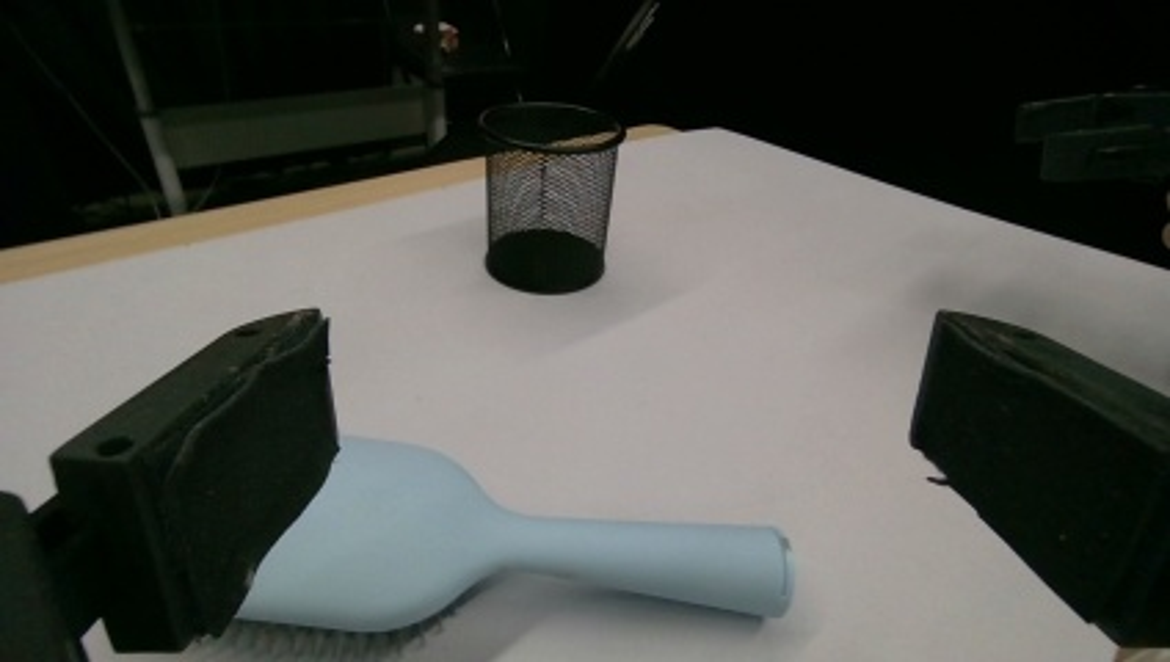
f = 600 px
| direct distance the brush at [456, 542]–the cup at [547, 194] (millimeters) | 216 |
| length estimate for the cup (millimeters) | 127 |
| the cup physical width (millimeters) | 76 |
